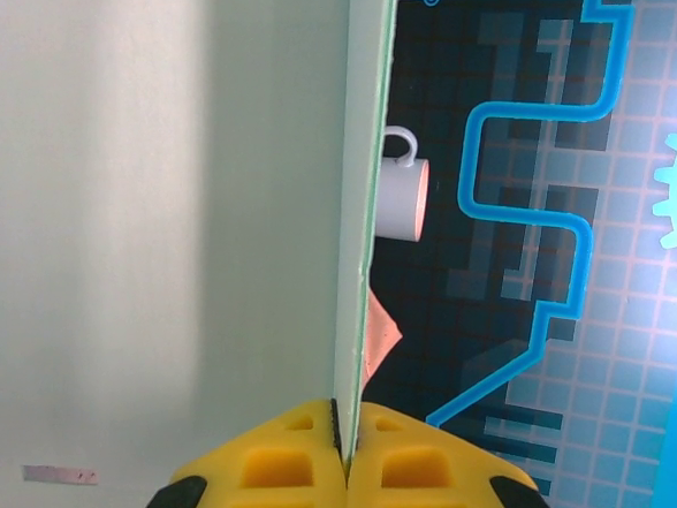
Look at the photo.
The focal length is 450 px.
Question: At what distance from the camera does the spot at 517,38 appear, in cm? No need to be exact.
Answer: I'd estimate 49 cm.

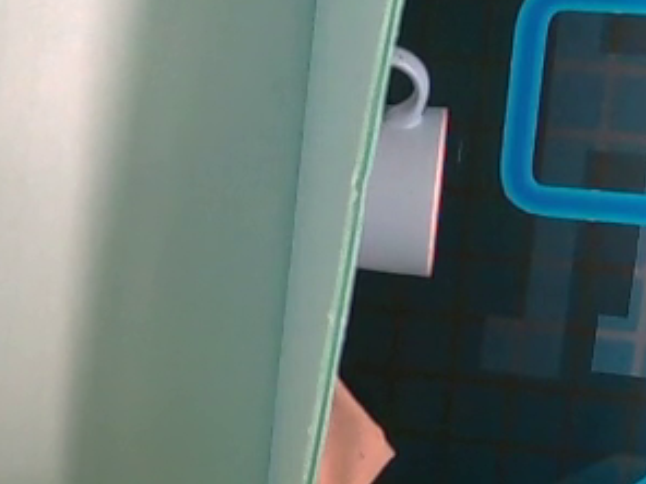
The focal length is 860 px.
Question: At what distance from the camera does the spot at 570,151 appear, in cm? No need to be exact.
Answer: I'd estimate 49 cm.

